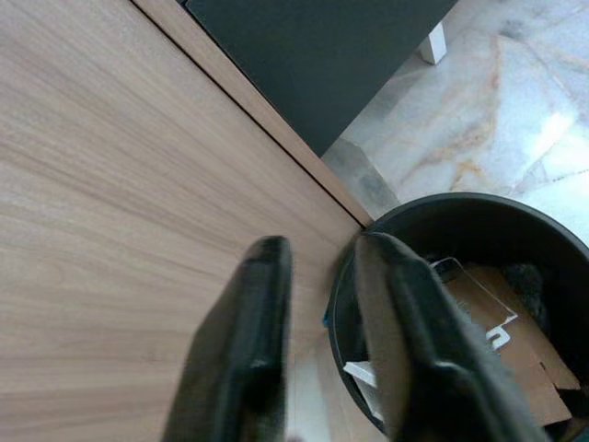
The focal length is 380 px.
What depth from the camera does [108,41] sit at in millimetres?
206

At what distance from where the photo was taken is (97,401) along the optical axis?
0.385 metres

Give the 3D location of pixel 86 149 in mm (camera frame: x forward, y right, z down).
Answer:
(231, -133, -46)

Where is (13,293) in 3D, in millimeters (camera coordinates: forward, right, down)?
(257, -198, 50)

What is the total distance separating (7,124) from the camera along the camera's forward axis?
0.654 feet

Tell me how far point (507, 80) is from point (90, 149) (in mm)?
799

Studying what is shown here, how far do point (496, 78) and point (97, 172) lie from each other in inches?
31.36

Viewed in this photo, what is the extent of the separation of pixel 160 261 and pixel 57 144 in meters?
0.135

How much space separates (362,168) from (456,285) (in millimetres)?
370

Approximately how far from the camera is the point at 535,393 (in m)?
0.417

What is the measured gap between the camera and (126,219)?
27.8 cm

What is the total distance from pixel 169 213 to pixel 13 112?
0.409 ft

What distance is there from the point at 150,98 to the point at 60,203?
0.297 feet

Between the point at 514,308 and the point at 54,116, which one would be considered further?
the point at 514,308

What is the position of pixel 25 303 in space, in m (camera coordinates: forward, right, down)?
(0.268, -0.198, 0.059)

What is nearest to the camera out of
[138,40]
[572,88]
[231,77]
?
[138,40]

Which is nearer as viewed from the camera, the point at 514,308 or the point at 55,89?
the point at 55,89

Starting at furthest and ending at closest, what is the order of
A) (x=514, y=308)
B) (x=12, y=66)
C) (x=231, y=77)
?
(x=514, y=308) > (x=231, y=77) > (x=12, y=66)

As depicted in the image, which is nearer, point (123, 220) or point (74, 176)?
point (74, 176)

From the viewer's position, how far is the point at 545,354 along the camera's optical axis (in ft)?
1.453

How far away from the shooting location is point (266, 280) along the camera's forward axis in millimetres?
72

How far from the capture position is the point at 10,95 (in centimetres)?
19.3

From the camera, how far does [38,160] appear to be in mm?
218
